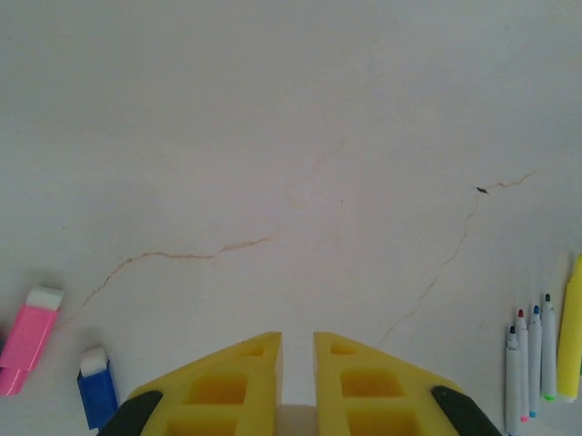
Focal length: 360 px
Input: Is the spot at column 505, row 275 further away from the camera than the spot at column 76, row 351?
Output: yes
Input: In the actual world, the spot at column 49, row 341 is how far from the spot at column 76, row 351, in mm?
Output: 12 mm
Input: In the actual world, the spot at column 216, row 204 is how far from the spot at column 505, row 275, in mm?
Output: 227 mm
